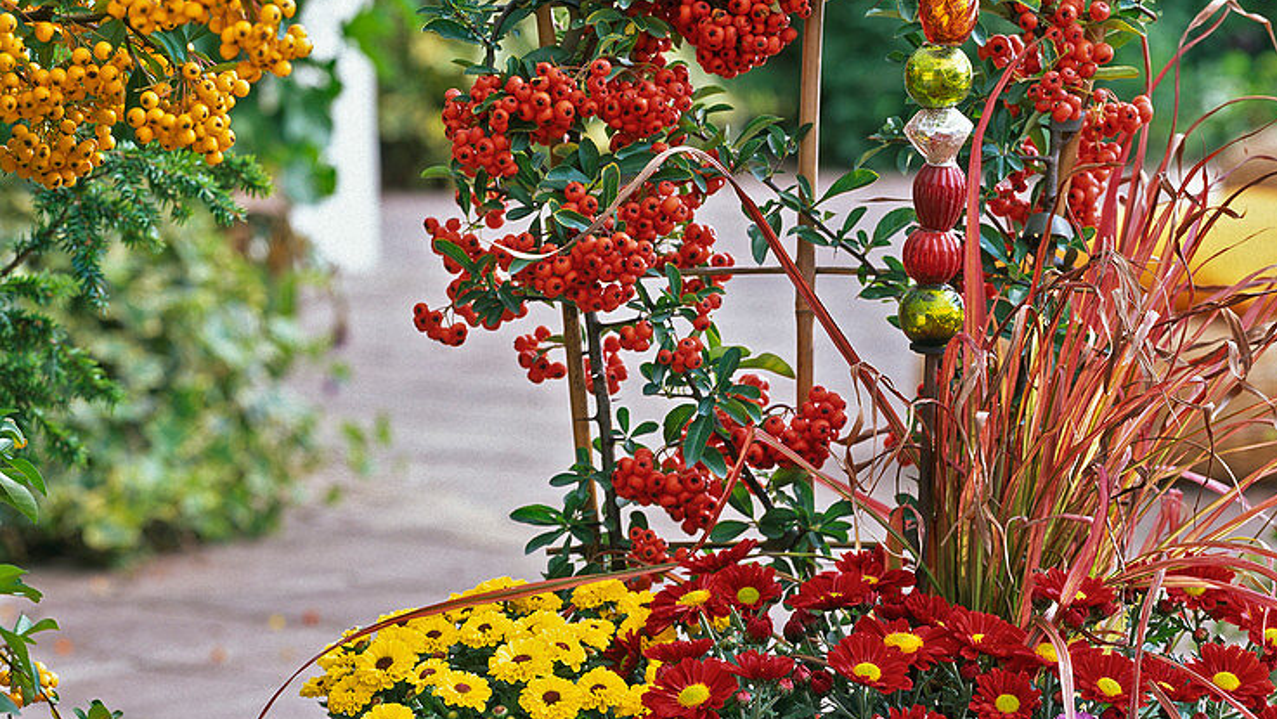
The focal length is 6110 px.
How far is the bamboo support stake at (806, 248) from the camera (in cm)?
364.7
